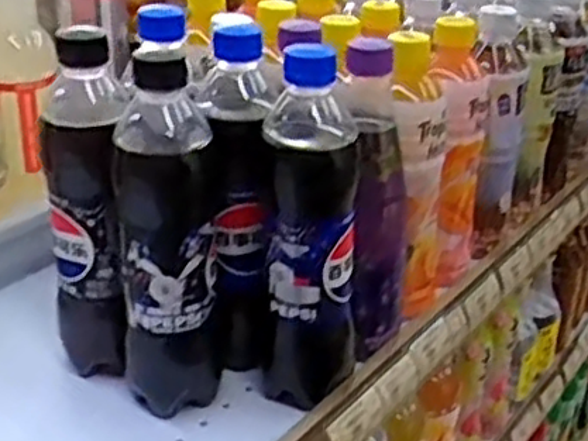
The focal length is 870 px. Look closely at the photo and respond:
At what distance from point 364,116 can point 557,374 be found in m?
0.67

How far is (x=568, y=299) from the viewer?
1.15 m

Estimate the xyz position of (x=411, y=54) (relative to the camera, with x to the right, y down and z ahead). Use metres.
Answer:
(0.083, -0.118, 0.614)

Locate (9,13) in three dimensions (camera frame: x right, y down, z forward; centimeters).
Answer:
(-22.1, -16.1, 69.8)

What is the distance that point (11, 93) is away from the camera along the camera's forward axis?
0.71 meters

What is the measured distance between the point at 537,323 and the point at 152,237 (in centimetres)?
64.0

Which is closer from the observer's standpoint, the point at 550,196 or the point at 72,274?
the point at 72,274

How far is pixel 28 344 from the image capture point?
636 mm

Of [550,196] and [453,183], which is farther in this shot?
[550,196]

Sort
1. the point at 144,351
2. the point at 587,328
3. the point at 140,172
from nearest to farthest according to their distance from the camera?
the point at 140,172 < the point at 144,351 < the point at 587,328

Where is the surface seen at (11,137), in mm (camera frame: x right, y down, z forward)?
(-226, -67, 719)

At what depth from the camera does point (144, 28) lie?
567 millimetres

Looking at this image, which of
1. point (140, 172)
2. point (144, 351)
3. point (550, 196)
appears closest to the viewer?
point (140, 172)

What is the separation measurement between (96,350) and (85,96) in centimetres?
17.8

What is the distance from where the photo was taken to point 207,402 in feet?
1.92

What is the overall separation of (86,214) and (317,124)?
154mm

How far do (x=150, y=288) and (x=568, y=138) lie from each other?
53.6 centimetres

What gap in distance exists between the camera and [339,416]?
1.914 feet

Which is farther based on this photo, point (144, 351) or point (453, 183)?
point (453, 183)

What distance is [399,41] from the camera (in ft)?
1.97

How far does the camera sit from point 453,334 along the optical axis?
70.0 centimetres

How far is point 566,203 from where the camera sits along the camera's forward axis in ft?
2.95

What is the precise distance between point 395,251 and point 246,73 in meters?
0.16
